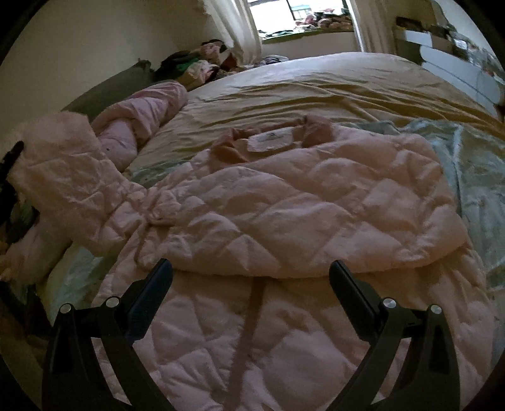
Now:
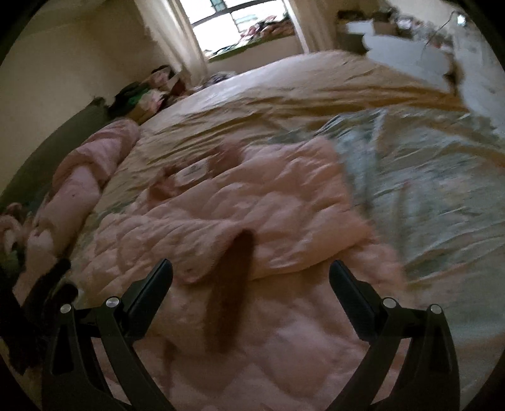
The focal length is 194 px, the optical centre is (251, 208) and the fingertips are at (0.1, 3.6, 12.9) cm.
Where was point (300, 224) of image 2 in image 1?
[421, 218]
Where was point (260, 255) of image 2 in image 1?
[387, 245]
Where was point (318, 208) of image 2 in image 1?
[434, 205]
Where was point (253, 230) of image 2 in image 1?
[377, 216]
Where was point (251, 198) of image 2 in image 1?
[366, 180]
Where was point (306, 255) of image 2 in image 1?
[431, 251]
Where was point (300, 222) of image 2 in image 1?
[421, 216]
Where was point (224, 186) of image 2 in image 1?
[329, 159]
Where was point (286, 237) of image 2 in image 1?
[410, 230]
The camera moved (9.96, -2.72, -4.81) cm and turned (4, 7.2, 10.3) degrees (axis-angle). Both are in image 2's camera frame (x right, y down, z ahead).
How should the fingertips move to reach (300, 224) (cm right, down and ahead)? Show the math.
Match in image 1: (421, 218)
Lens distortion: too large to triangulate
Estimated depth ≈ 20.7 cm
Right of the camera ≈ 5.4 cm
Down from the camera ≈ 1.8 cm
Offset = (right, down, depth) - fingertips = (5.4, 1.8, 20.7) - (0.1, 3.6, 12.9) = (5.3, -1.8, 7.8) cm
Between the fingers? no
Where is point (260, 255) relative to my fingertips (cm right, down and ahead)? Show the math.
Match in image 1: (387, 245)
Lens distortion: too large to triangulate
Estimated depth ≈ 20.1 cm
Right of the camera = (x - centre x) * depth / focal length = (260 - 251) * 20.1 / 194 = 0.9 cm
Down from the camera = (y - centre y) * depth / focal length = (255 - 208) * 20.1 / 194 = 4.9 cm
Offset = (right, down, depth) - fingertips = (0.9, 4.9, 20.1) - (0.1, 3.6, 12.9) = (0.8, 1.3, 7.2) cm
Between the fingers? no
